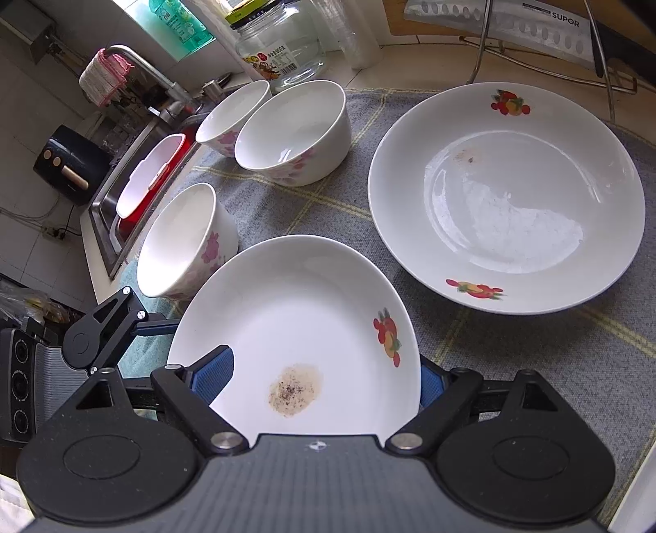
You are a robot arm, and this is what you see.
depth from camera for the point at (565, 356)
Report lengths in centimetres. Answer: Somewhere near 11.5 centimetres.
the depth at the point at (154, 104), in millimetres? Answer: Estimated at 732 millimetres.
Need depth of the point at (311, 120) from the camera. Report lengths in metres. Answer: Depth: 0.255 metres.
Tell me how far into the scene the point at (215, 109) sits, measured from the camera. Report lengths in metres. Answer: Looks like 0.335 metres.
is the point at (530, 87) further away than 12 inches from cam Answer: no
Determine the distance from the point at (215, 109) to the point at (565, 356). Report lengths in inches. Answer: Around 16.9 inches, point to point.
